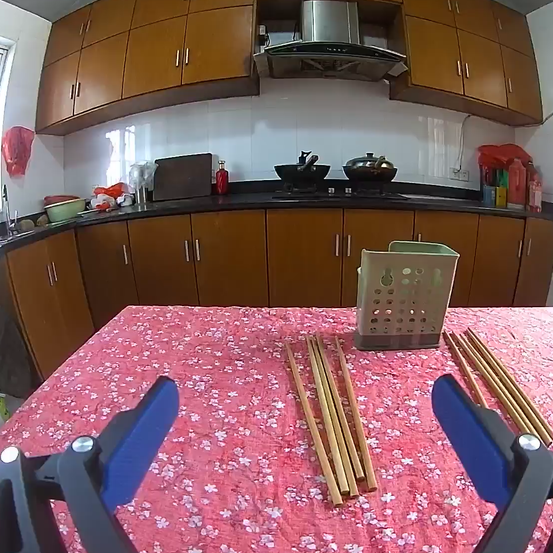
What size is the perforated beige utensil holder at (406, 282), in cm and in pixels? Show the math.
Actual size: about 15.4 cm
Opposite edges: (404, 348), (409, 241)
Size in the image = sqrt((409 - 404)^2 + (348 - 241)^2) = 107 px
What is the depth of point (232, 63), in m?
1.295
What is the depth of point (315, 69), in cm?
150.7
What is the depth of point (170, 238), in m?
1.431
